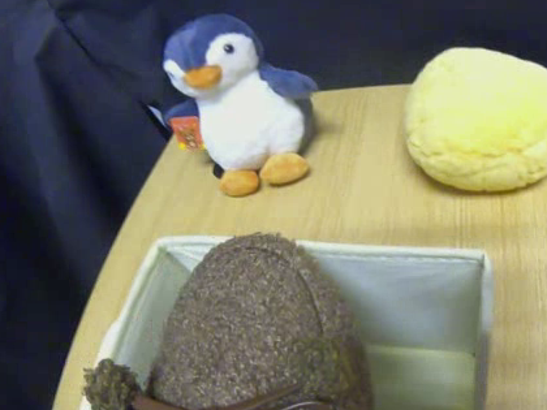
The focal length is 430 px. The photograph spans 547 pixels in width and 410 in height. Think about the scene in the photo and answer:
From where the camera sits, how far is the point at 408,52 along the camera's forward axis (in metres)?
0.59

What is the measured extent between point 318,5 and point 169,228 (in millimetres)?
428

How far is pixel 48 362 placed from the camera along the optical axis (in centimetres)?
66.1

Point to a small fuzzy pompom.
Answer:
(111,388)

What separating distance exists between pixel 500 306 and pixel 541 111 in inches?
7.71

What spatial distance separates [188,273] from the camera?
26.5cm

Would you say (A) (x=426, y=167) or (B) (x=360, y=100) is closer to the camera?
(A) (x=426, y=167)

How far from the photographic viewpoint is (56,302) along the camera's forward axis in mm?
741

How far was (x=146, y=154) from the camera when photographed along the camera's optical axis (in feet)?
2.97

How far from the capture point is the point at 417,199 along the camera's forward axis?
0.41m

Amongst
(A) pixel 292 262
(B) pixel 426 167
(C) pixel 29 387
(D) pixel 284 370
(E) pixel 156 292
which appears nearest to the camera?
(D) pixel 284 370

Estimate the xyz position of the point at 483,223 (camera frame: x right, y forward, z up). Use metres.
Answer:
(0.194, 0.364, -0.015)

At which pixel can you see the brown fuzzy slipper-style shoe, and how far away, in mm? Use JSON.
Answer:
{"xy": [249, 372], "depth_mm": 126}

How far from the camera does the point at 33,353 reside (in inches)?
25.38

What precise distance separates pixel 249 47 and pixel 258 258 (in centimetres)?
32.4

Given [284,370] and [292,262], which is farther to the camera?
[292,262]

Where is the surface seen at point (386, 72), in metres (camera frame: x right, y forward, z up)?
(0.168, 0.638, 0.248)

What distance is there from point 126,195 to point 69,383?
545mm

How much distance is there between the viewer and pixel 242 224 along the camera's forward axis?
481 millimetres
